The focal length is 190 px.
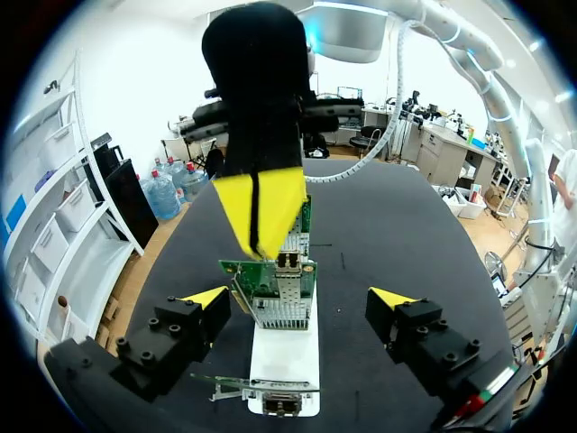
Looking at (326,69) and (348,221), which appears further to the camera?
(326,69)

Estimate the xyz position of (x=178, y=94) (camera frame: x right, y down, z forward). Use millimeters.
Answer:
(-1690, -1802, 1858)

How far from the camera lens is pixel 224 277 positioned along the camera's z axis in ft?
0.902

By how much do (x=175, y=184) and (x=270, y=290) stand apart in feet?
6.214

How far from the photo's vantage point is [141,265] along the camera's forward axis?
1123 mm

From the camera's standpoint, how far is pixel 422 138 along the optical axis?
1569 millimetres

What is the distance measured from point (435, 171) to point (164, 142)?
9.518 ft

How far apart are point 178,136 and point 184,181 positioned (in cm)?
139.1

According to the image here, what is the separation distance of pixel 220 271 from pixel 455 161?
2.171 meters

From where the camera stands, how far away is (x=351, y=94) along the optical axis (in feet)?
6.803

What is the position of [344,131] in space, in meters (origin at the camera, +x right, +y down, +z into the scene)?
(0.680, -1.282, 2.452)

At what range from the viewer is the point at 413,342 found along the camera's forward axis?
0.171 feet

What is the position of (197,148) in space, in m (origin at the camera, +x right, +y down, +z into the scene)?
(-1.092, -0.793, 1.770)

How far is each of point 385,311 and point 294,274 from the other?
59 millimetres

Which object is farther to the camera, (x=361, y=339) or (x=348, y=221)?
(x=348, y=221)

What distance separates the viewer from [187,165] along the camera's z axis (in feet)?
4.342

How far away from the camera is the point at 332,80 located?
7.051 feet

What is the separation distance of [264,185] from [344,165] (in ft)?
1.710

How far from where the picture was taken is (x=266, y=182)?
94 millimetres

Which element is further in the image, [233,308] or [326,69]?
[326,69]

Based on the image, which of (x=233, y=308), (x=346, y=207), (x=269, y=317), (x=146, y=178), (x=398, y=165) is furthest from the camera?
(x=146, y=178)

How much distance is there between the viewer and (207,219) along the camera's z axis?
381 mm

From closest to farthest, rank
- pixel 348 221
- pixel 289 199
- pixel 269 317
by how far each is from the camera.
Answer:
pixel 289 199, pixel 269 317, pixel 348 221
